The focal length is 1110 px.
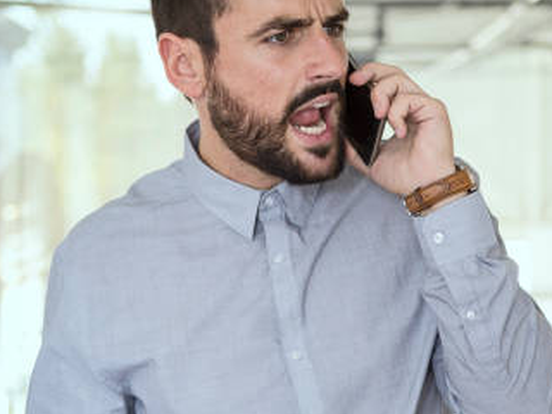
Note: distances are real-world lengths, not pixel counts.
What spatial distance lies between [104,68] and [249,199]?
6.95 feet

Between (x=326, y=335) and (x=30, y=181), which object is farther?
(x=30, y=181)

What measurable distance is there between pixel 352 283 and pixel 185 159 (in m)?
0.26

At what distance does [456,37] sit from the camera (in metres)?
3.41

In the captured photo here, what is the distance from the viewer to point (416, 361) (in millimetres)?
1234

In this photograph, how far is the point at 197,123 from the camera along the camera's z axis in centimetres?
138

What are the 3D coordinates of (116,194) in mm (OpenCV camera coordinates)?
(-473, -38, 3334)

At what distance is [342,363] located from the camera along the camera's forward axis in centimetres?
120

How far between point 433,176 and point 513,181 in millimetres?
2404

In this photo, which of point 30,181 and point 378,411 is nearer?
point 378,411

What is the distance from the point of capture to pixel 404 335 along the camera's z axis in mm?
1235

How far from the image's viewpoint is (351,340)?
1.21 m

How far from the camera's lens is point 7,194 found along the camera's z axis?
10.9ft

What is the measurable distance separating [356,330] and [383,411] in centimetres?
9

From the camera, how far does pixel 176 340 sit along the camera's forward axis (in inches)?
48.0

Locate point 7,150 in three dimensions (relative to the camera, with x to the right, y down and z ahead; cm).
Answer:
(-78, -16, 332)

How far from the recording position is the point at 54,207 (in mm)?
3358

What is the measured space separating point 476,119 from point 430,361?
2293mm

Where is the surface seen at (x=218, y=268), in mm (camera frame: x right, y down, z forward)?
(-65, 69, 1255)

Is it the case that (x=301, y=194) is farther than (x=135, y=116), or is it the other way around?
(x=135, y=116)

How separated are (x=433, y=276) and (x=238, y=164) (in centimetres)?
27
